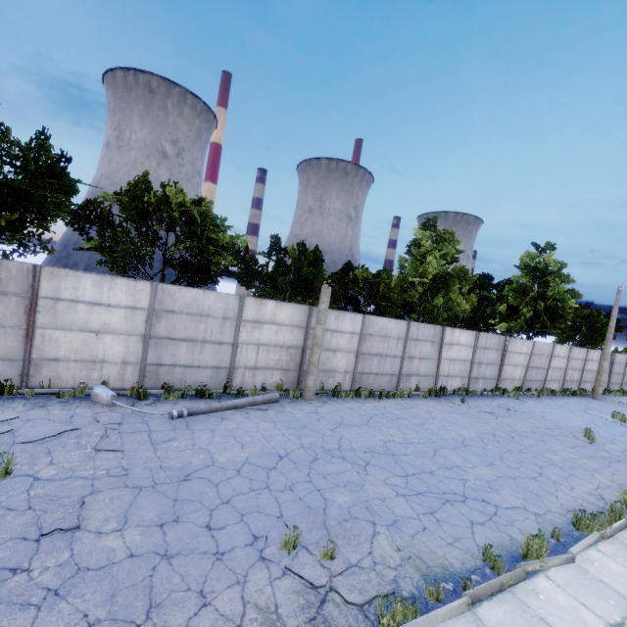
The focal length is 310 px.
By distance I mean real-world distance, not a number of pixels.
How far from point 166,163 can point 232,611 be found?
79956mm

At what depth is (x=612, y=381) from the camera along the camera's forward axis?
2916 centimetres

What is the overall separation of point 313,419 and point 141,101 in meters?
80.8

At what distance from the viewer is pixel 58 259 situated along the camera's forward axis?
61562mm

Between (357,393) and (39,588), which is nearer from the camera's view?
(39,588)

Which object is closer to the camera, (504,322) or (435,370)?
(435,370)

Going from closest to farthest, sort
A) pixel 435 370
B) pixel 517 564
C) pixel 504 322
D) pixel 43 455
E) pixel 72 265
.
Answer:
pixel 517 564
pixel 43 455
pixel 435 370
pixel 504 322
pixel 72 265

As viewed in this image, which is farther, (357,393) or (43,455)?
(357,393)

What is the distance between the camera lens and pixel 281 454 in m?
8.11

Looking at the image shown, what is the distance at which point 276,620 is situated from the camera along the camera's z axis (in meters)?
3.98

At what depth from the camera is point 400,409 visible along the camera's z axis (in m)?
13.4

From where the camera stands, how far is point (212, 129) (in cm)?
7850

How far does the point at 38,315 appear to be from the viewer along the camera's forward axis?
9.23m

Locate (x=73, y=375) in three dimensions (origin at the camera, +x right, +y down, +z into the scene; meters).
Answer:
(-7.50, 1.95, 9.82)

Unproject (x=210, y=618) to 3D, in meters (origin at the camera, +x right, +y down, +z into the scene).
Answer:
(-1.28, 3.77, 3.87)

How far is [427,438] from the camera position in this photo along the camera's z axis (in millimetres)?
10805

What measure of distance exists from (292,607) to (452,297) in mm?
17636

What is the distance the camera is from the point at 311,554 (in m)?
5.08

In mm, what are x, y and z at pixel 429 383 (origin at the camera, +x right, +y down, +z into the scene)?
(6480, 3910, 17500)

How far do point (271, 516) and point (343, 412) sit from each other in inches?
252

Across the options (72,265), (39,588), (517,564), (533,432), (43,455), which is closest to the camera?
(39,588)

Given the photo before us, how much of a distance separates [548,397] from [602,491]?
50.0 feet

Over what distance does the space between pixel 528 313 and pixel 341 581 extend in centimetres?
2967
